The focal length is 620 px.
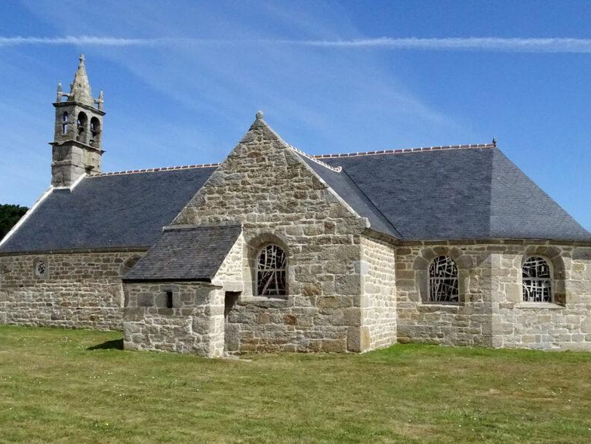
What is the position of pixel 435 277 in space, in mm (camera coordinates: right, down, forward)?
(4367, 1726, 19180)

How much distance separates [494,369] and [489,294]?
14.1ft

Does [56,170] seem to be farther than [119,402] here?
Yes

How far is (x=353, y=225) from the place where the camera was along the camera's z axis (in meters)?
16.8

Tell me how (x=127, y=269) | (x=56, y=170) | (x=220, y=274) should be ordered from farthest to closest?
(x=56, y=170), (x=127, y=269), (x=220, y=274)

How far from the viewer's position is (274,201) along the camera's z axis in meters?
17.8

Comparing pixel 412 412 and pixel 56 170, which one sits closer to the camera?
pixel 412 412

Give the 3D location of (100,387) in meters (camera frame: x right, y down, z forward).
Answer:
(-3.65, 3.09, 11.53)

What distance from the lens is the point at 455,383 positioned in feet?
41.5

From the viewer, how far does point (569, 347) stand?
59.2 feet

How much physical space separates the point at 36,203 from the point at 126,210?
5.47 meters

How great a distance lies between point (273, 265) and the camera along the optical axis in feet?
59.2

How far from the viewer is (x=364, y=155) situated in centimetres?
2334

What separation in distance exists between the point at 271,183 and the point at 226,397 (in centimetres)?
816

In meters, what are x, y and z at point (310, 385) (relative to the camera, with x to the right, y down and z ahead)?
(0.30, 3.24, 12.25)

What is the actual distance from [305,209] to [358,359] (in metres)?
4.46

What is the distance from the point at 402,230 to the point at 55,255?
45.1ft

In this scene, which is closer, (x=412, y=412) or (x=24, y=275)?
(x=412, y=412)

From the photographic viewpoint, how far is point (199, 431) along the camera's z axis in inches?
340

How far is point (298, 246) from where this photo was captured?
57.2 ft

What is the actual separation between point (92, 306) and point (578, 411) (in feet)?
59.2

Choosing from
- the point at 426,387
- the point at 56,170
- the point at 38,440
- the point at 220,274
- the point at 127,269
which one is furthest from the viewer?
the point at 56,170

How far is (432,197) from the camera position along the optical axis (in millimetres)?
20654
